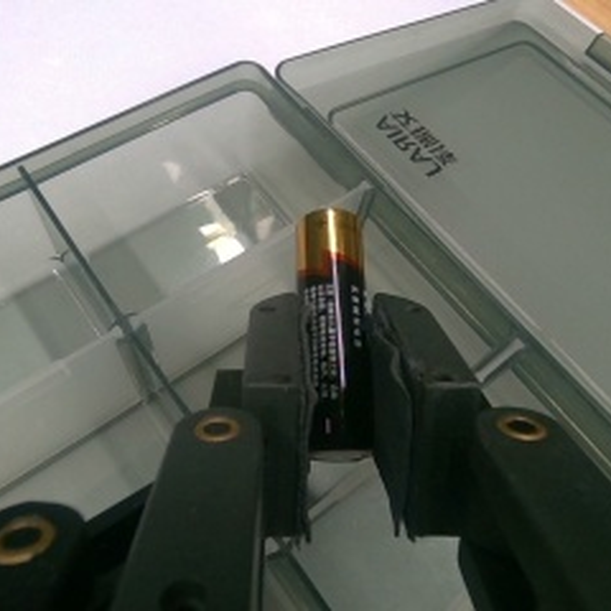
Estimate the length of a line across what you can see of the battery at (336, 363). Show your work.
Real size: about 4.3 cm
Edges: (327, 209), (342, 458)
Size in the image = sqrt((342 - 327)^2 + (458 - 209)^2) = 249 px
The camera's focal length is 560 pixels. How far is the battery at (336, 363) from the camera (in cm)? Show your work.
Distance = focal length * real size / size in the image = 560 * 4.3 / 249 = 9.7 cm
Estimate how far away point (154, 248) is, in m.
0.163
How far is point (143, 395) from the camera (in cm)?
13.9
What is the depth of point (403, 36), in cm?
18.7
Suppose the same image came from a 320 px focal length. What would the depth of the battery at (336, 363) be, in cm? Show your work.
Distance = focal length * real size / size in the image = 320 * 4.3 / 249 = 5.5 cm
